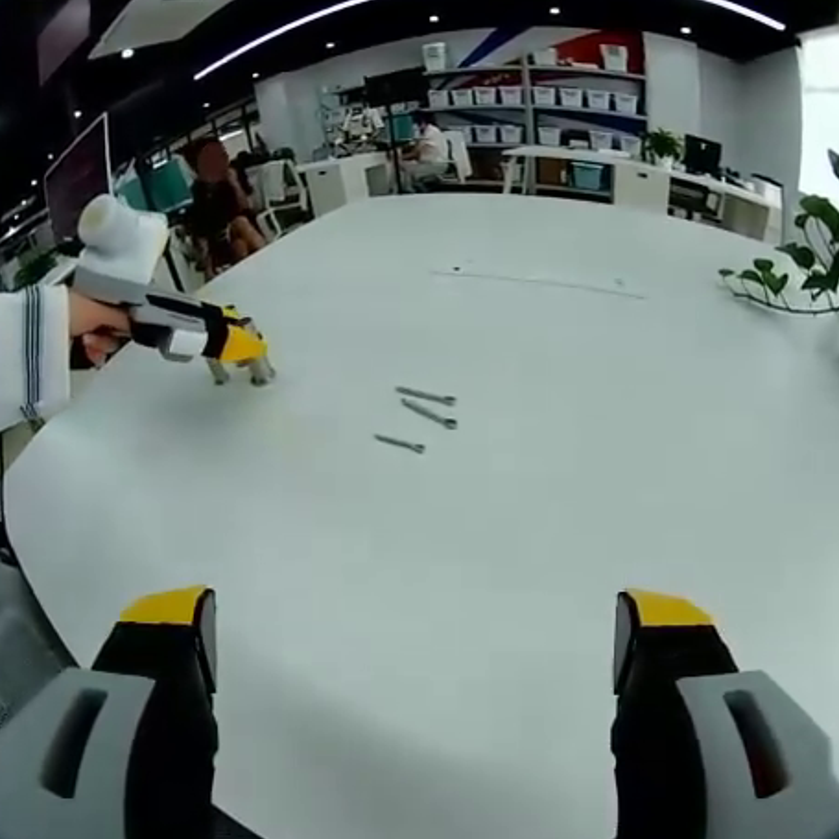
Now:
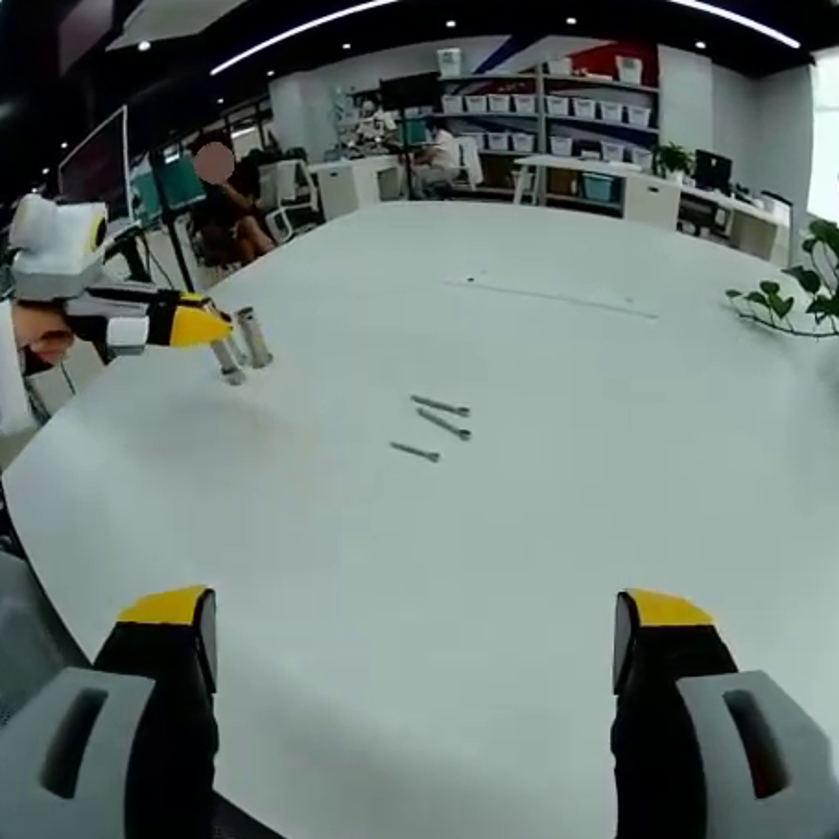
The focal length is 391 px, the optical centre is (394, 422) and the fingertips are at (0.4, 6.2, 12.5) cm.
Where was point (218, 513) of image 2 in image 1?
[208, 512]
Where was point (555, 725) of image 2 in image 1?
[552, 720]
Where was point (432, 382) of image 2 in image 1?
[419, 373]
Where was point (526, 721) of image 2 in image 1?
[521, 717]
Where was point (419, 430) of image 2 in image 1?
[404, 421]
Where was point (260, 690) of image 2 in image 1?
[260, 689]
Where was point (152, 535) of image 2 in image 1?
[144, 538]
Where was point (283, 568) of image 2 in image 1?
[271, 566]
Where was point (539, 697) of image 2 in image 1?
[534, 692]
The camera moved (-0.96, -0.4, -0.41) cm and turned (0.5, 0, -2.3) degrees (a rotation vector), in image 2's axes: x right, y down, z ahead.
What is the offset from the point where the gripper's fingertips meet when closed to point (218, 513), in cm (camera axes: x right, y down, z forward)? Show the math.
Match in image 1: (208, 512)
Lens distortion: too large to triangulate
Depth ~ 26.4 cm
Right of the camera ~ -13.1 cm
Down from the camera ~ 6.8 cm
Offset = (right, down, depth) - fingertips = (-13.1, 6.8, 26.4) - (0.4, 6.2, 12.5) = (-13.5, 0.6, 13.9) cm
Between the fingers? no
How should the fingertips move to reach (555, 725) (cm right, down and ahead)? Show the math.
Match in image 1: (552, 720)
Lens distortion: too large to triangulate
Depth ~ 13.7 cm
Right of the camera ~ 7.9 cm
Down from the camera ~ 15.0 cm
Offset = (right, down, depth) - fingertips = (7.9, 15.0, 13.7) - (0.4, 6.2, 12.5) = (7.5, 8.8, 1.2) cm
Between the fingers? no
